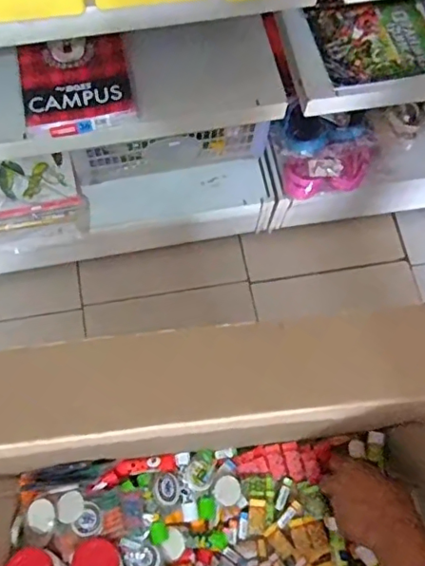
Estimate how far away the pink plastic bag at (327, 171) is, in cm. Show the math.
Edge pixels: (282, 180), (370, 162)
True size ≈ 18.5 cm
Size in the image = √((370 - 282)² + (180 - 162)²) = 90 px
Focal length ≈ 540 px
Depth = focal length · true size / size in the image = 540 · 18.5 / 90 = 111.0 cm
